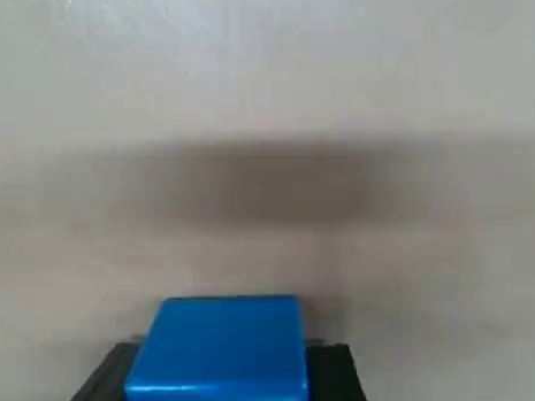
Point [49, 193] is 0.0 cm above the table.
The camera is 14.6 cm above the table.
